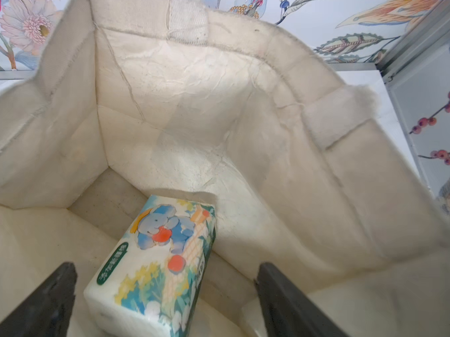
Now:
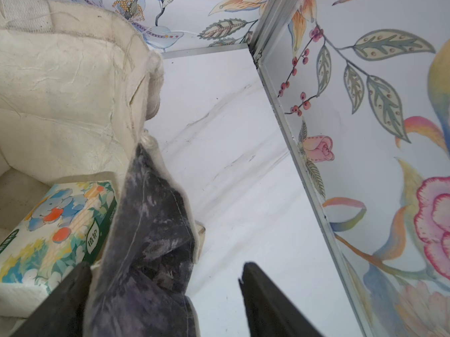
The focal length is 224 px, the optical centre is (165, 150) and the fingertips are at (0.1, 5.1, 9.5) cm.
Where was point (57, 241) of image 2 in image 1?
[173, 270]
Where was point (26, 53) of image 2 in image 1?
[176, 66]
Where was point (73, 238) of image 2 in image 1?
[189, 271]
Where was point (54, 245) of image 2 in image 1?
[171, 275]
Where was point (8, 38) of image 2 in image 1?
[165, 49]
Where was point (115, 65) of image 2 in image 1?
[255, 85]
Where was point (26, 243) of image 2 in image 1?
[141, 264]
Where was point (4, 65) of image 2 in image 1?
[151, 75]
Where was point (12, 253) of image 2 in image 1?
[128, 273]
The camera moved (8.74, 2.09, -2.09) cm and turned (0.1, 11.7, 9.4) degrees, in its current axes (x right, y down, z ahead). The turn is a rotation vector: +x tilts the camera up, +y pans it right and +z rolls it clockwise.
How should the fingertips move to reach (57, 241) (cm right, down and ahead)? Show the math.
In image 1: (173, 270)
Lens distortion: small
Corrected for the turn = (173, 270) rotated by (-0.1, -11.7, -9.4) degrees = (147, 272)
Parallax in x = 147 − 57 = 90 px
Pixels from centre = 147 − 165 = -18 px
Depth = (focal length × move right − pixels from centre × move ahead) ÷ parallax = (224 × 8.74 − (-18) × (-2.09)) ÷ 90 = (1957.76 − 37.62) ÷ 90 = 1920.14 ÷ 90 = 21.3 cm
Right of the camera ≈ -10.3 cm
Down from the camera ≈ 8.1 cm
Offset = (right, down, depth) − fingertips = (-10.3, 8.1, 21.3) − (0.1, 5.1, 9.5) = (-10.4, 3.0, 11.8) cm
Would closing now pinch that exact spot? no
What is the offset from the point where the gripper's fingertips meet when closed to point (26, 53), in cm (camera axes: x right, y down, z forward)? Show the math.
In image 1: (176, 66)
Lens distortion: small
Corrected for the turn = (176, 66) rotated by (-0.1, -11.7, -9.4) degrees = (116, 68)
Parallax in x = 116 − 26 = 90 px
Pixels from centre = 116 − 165 = -49 px
Depth = (focal length × move right − pixels from centre × move ahead) ÷ parallax = (224 × 8.74 − (-49) × (-2.09)) ÷ 90 = (1957.76 − 102.41) ÷ 90 = 1855.35 ÷ 90 = 20.6 cm
Right of the camera ≈ -12.8 cm
Down from the camera ≈ -8.3 cm
Offset = (right, down, depth) − fingertips = (-12.8, -8.3, 20.6) − (0.1, 5.1, 9.5) = (-12.9, -13.4, 11.1) cm
Would closing now pinch that exact spot? no
